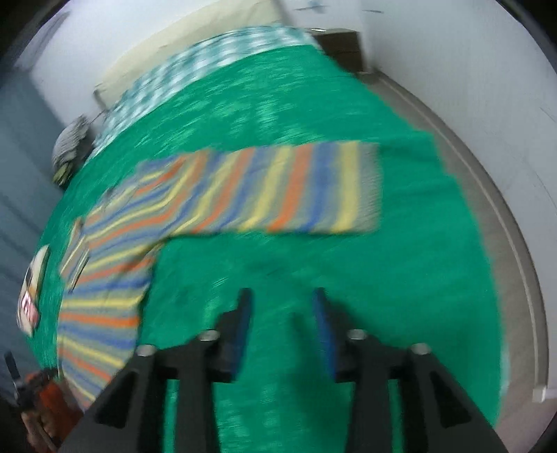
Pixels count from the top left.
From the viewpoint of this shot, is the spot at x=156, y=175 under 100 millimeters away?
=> no
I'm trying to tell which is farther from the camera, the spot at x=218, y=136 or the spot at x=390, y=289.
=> the spot at x=218, y=136
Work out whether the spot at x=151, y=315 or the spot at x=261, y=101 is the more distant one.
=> the spot at x=261, y=101
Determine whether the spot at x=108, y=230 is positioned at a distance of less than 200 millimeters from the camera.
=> no
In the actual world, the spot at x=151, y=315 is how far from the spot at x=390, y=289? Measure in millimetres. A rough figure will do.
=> roughly 254 millimeters
